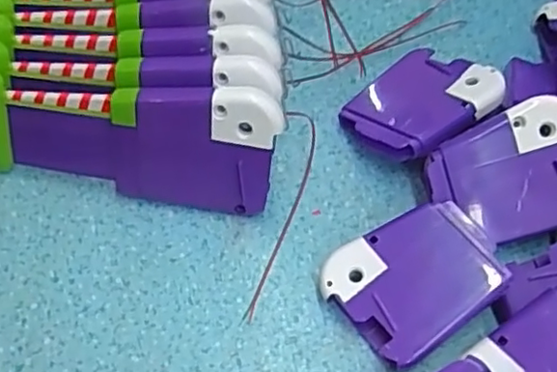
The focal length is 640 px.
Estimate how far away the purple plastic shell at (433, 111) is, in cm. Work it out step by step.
Endpoints: (368, 146), (493, 67)
Physical span ≈ 6.6 cm
Apparent span = √((493 - 368)² + (146 - 67)²) = 148 px
Distance from the camera = focal length × physical span / apparent span = 640 × 6.6 / 148 = 28.5 cm
